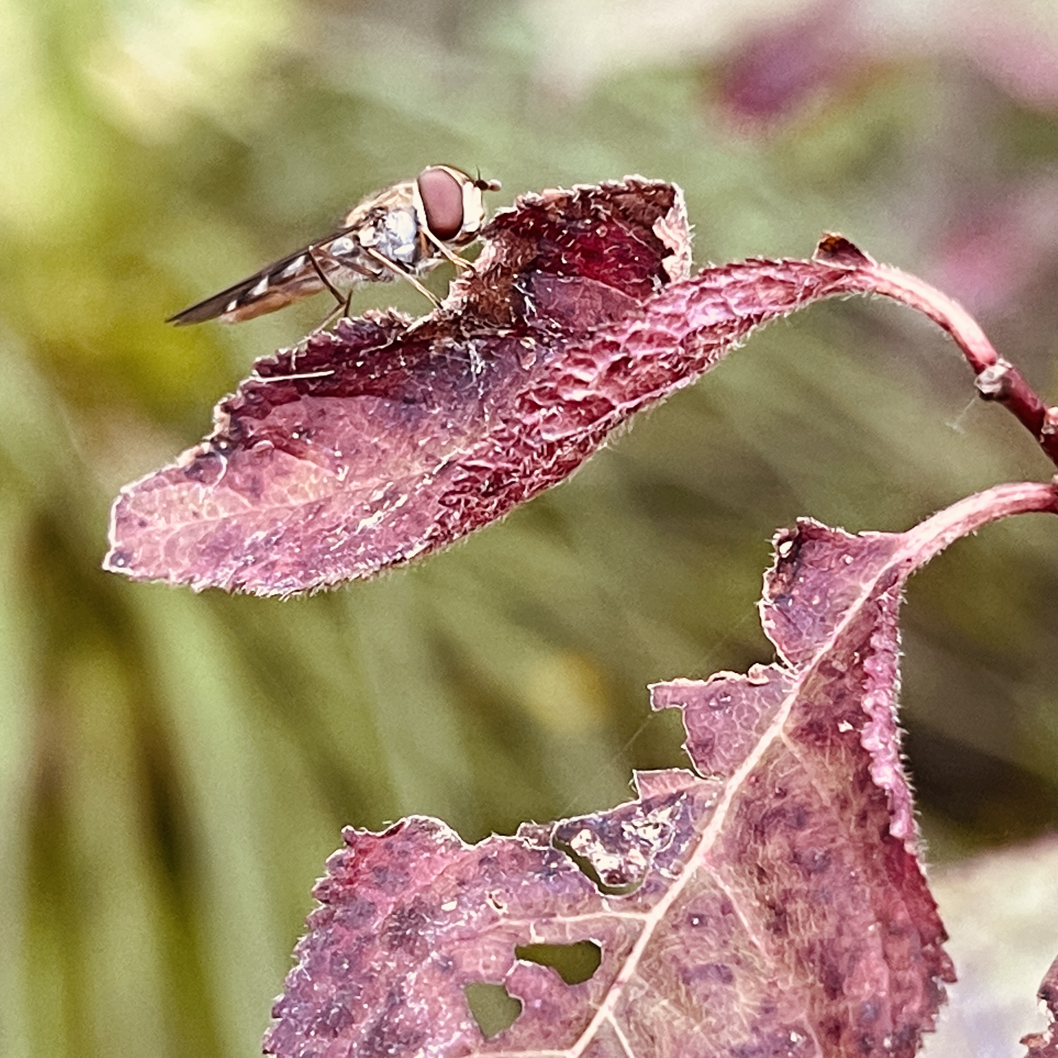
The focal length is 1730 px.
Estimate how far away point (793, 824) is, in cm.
4.0
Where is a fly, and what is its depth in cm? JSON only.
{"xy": [366, 247], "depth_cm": 5.4}
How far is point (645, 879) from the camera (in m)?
0.040
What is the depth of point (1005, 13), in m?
0.077
